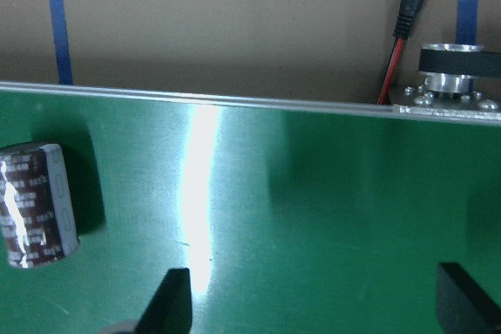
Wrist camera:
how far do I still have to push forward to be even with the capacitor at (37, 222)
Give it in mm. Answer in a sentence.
In the pointing direction, the distance still to close between the jaws and the capacitor at (37, 222) is 23mm.

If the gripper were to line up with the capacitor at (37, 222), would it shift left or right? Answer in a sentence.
Horizontally, the capacitor at (37, 222) is offset from the gripper to the left.

